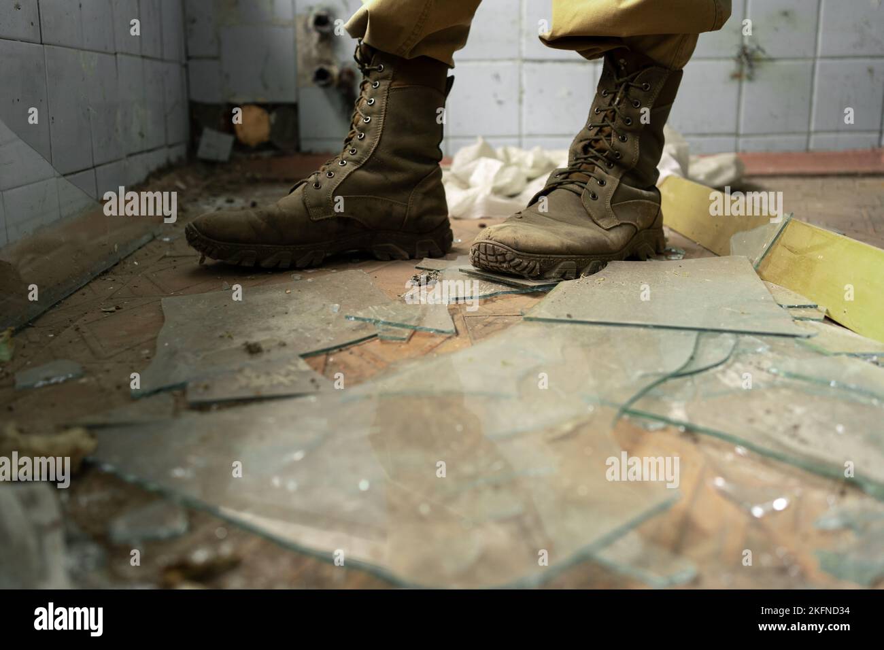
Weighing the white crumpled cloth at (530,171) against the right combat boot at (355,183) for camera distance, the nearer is the right combat boot.
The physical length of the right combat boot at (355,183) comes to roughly 31 centimeters.
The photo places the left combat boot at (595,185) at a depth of 109 centimeters.
